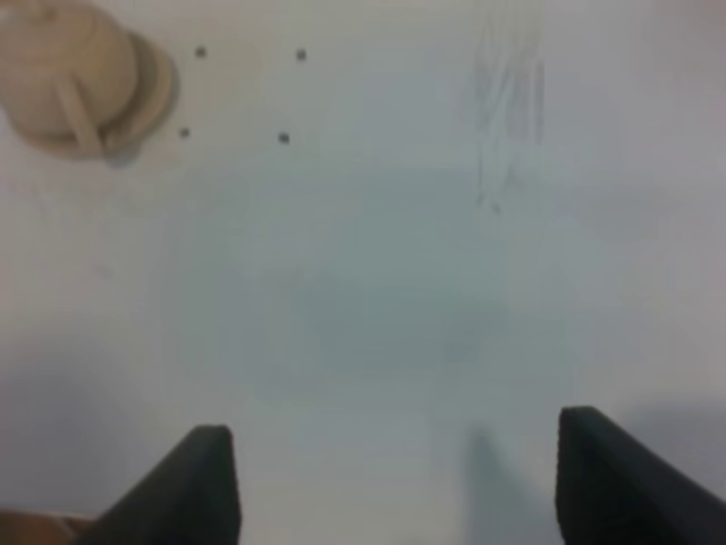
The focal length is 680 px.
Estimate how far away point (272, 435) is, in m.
0.351
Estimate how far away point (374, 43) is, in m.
0.478
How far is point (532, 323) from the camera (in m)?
0.371
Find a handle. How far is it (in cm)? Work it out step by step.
Location: (76, 114)
Opposite edges: (61, 77), (95, 154)
Apparent size = sqrt((95 - 61)^2 + (154 - 77)^2) = 84 px
Real size: about 5.1 cm
Distance = focal length * real size / apparent size = 680 * 5.1 / 84 = 41.3 cm
